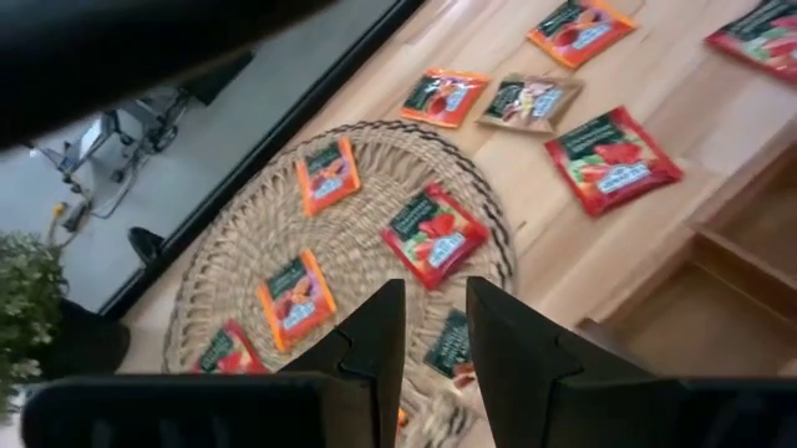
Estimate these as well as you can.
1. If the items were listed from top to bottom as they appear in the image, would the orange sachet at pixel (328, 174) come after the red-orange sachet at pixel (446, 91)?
Yes
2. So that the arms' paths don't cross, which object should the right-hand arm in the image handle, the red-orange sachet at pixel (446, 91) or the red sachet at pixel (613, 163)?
The red sachet
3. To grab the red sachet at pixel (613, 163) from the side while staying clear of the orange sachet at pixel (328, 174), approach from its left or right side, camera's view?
Right
